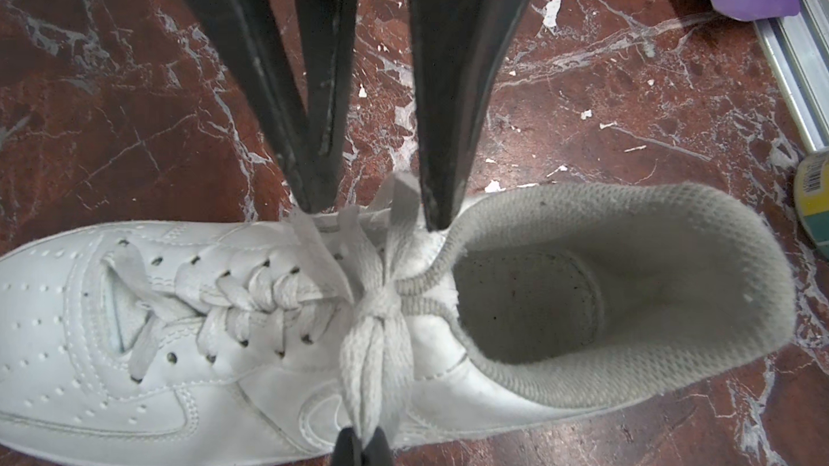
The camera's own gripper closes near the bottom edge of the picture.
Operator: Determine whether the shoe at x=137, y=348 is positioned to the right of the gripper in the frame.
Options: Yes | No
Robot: No
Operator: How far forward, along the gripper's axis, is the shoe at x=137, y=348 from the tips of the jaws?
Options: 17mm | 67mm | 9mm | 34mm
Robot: 34mm
